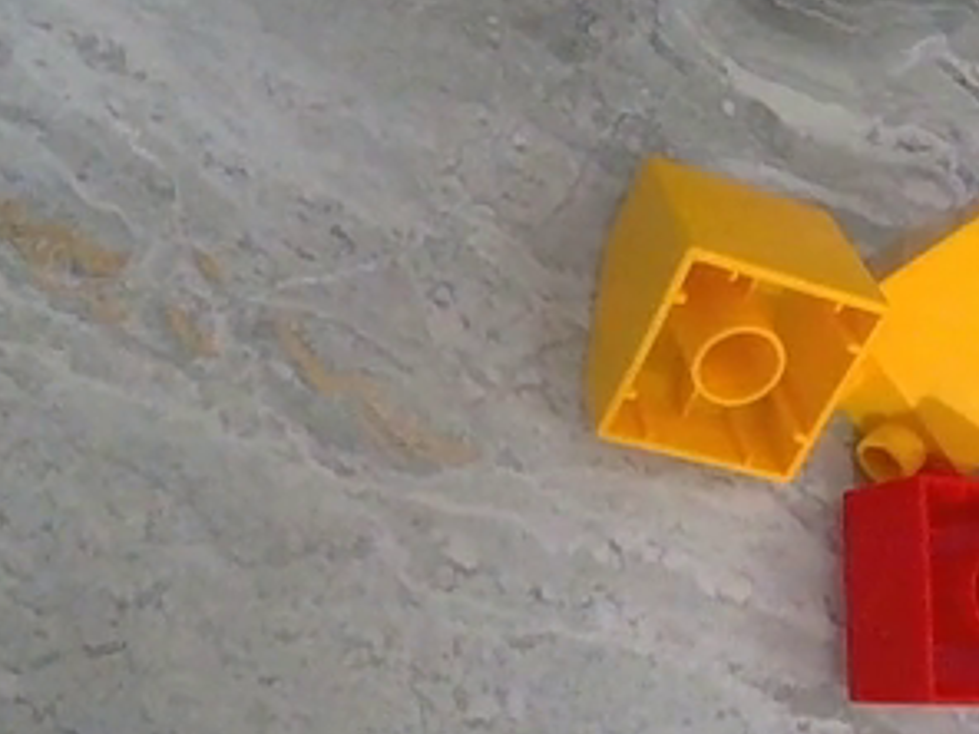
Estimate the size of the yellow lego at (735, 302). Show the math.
True size ≈ 4.0 cm
Edges: (686, 457), (770, 196)
Size in pixels = √((770 - 686)² + (457 - 196)²) = 274 px
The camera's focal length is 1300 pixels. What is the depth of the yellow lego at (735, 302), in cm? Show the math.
Depth = focal length × true size / size in pixels = 1300 × 4.0 / 274 = 19.0 cm
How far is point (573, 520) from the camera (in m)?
0.188
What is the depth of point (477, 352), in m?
0.188
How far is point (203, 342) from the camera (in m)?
0.175
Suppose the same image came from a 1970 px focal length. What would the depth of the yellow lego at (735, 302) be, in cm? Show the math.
Depth = focal length × true size / size in pixels = 1970 × 4.0 / 274 = 28.8 cm
